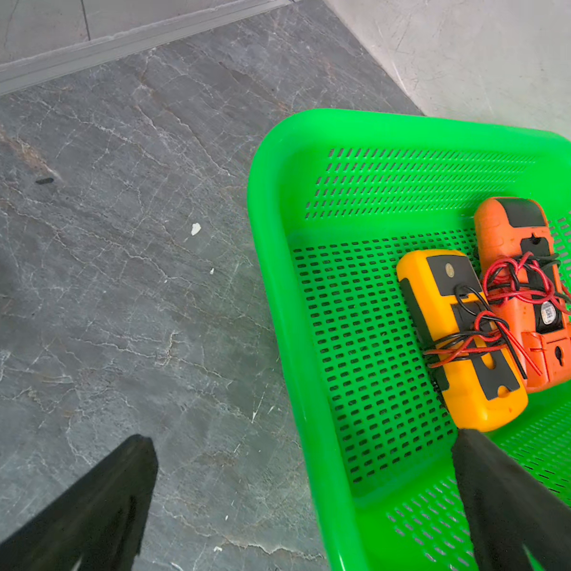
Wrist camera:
Query: As pictured, are the gripper fingers to the right or the left of the orange multimeter near [526, 296]?
Result: left
Query: one word, left or right: which side of the green basket near [269, 276] is the orange multimeter near [526, 296] on in the picture?
Result: right
Query: To be at the green basket near [269, 276], must the yellow multimeter near [461, 346] go farther from the camera or closer to it?
Result: closer
Query: In the frame, are the gripper jaws left or right of the yellow multimeter near [461, 346]?
Result: left
